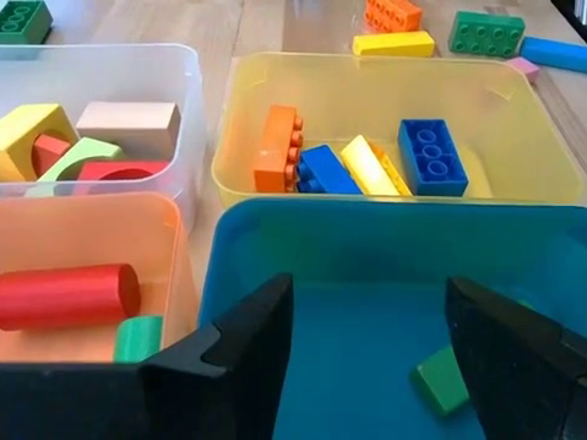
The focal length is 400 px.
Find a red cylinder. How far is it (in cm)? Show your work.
Position in the image: (63, 295)
Edge pixels: (62, 269), (66, 327)
Apparent size = √((66 − 62)² + (327 − 269)²) = 58 px
True size ≈ 2.9 cm
Depth = focal length × true size / apparent size = 400 × 2.9 / 58 = 20.0 cm
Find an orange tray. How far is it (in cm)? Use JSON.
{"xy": [167, 221], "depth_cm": 18.9}
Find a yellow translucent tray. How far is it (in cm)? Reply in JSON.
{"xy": [234, 123], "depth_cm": 23.8}
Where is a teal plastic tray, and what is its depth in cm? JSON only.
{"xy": [419, 227], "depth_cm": 19.7}
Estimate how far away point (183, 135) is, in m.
0.210
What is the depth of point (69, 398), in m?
0.036
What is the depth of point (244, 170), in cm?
24.2
